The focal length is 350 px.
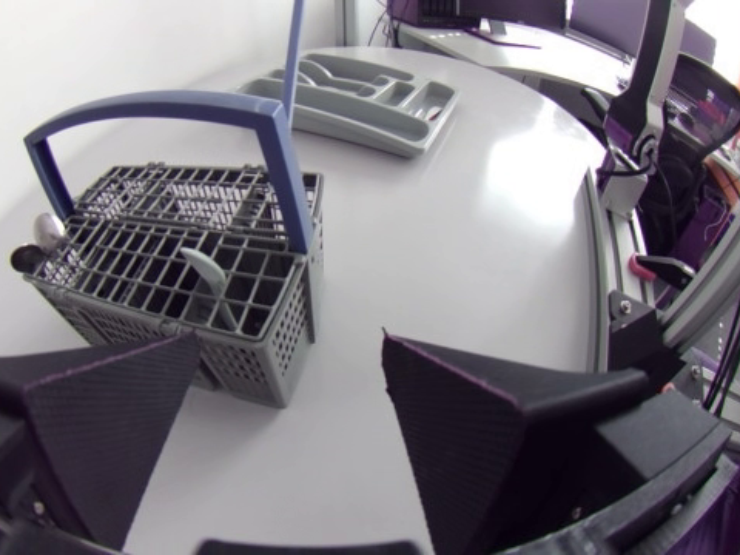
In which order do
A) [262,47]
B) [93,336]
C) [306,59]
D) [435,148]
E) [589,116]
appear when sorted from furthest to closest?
[589,116] → [262,47] → [306,59] → [435,148] → [93,336]

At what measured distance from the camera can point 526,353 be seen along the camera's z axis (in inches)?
11.98

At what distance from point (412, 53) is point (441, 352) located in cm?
106.2

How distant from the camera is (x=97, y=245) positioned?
0.629 ft

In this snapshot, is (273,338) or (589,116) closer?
(273,338)

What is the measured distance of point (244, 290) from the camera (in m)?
0.188

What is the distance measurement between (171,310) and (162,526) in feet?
0.584

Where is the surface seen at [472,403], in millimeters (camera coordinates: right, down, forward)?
(19, 22, 57)

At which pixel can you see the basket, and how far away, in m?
(174, 270), 0.191 m

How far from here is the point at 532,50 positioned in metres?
1.171

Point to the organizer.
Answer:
[421,111]

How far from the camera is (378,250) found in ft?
1.220

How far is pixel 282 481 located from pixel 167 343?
19.7 centimetres

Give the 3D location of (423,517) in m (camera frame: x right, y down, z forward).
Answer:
(0.047, 0.176, 0.213)

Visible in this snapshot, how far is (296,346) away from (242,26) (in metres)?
0.987

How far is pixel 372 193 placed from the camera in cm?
43.2

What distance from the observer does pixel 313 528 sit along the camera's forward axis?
0.202 meters

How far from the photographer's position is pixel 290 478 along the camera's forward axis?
0.224m

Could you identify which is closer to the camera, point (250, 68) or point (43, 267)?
point (43, 267)
